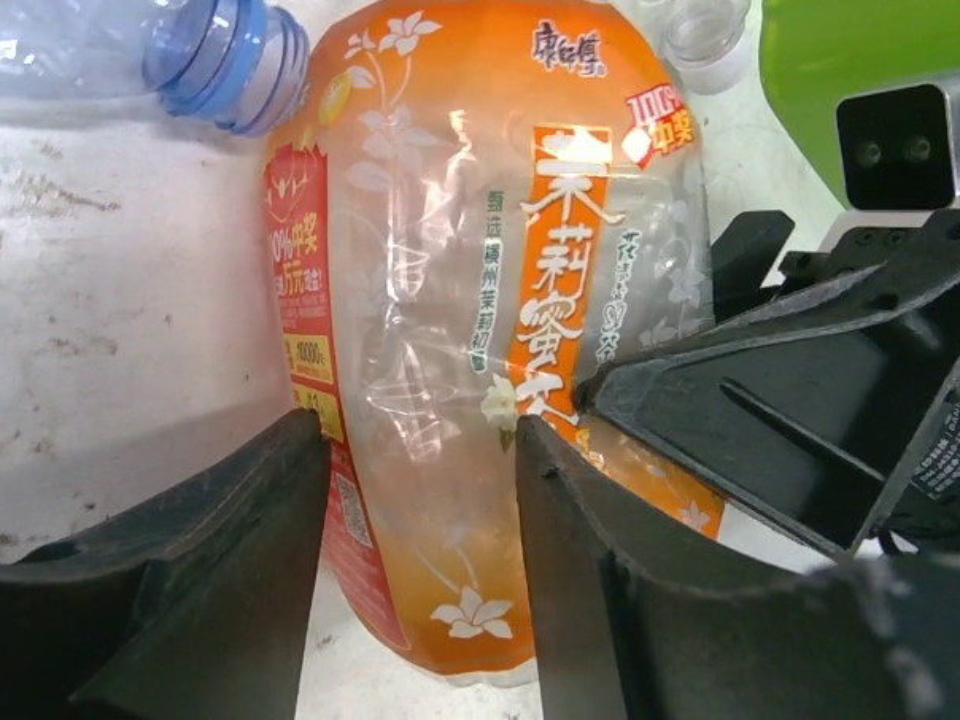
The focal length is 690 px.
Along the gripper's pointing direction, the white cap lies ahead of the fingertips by 18.7 cm.
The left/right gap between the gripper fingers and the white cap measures 11.5 cm to the right.
